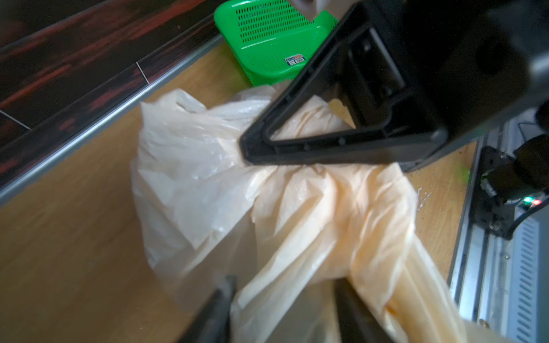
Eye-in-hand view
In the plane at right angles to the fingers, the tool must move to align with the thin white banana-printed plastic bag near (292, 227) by 0.2 inches to the right and 1.3 inches up.
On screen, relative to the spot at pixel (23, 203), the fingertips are lower.
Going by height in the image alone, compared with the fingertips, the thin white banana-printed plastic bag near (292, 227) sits higher.
